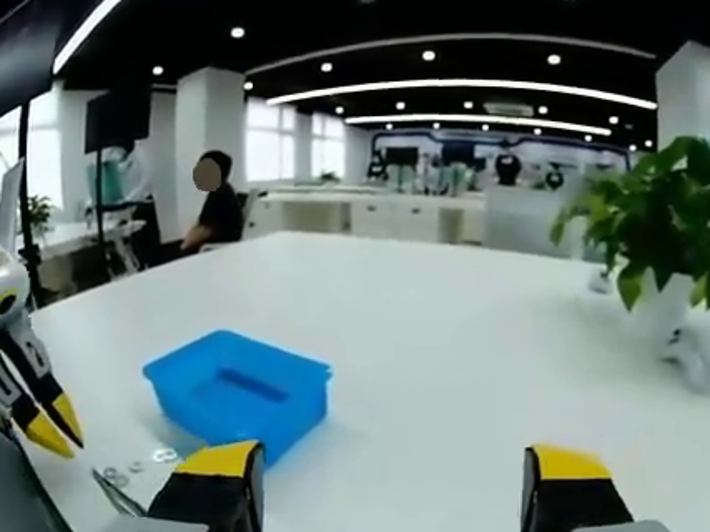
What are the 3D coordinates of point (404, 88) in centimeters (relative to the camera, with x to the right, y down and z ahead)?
(68.0, -262.4, 466.3)

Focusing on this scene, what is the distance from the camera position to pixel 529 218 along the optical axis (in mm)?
1638

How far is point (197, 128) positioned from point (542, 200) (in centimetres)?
380.6

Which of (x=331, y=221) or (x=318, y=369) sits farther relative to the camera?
(x=331, y=221)

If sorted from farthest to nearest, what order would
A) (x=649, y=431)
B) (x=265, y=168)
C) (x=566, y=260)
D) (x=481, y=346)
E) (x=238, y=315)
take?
(x=265, y=168), (x=566, y=260), (x=238, y=315), (x=481, y=346), (x=649, y=431)

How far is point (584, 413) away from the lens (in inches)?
11.55

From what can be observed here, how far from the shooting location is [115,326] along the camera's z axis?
1.681ft

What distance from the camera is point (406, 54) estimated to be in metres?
3.944

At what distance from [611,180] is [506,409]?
17.07 inches

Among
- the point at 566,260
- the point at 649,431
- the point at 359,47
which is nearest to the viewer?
the point at 649,431

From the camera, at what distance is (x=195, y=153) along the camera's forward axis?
3784 mm

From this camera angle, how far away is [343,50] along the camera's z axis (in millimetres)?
3639

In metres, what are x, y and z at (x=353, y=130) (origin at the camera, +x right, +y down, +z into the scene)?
(-0.057, -2.078, 5.095)

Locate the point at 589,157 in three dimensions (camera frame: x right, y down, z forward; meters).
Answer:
(3.257, -1.593, 3.962)

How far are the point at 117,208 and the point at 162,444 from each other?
1778 millimetres

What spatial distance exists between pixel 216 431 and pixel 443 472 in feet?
0.624

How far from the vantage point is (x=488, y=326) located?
20.61 inches

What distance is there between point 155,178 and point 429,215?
3522 millimetres

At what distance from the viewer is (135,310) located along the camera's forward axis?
59.1 centimetres

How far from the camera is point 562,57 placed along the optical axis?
3170 millimetres

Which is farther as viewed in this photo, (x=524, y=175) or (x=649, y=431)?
(x=524, y=175)

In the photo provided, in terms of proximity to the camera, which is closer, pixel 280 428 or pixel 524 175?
pixel 280 428

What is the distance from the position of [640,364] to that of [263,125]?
5.574 metres
